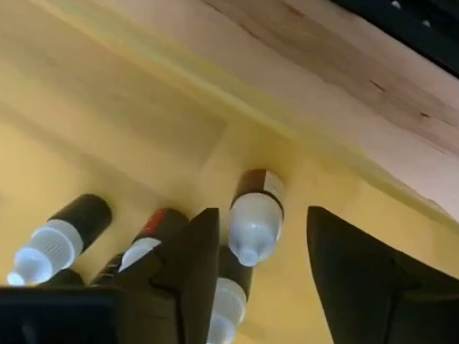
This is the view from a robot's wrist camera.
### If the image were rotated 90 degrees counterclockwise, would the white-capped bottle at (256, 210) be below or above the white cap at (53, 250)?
Above.

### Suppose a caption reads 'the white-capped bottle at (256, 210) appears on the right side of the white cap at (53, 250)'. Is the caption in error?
No.

